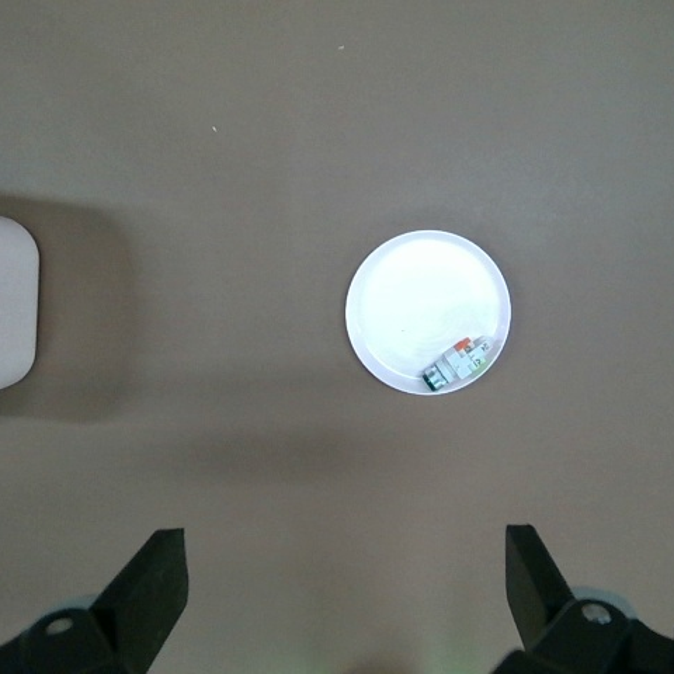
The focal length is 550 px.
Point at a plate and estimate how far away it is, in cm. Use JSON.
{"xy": [427, 291], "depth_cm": 61.8}
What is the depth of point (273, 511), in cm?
65.4
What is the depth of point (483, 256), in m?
0.602
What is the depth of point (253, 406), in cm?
64.1
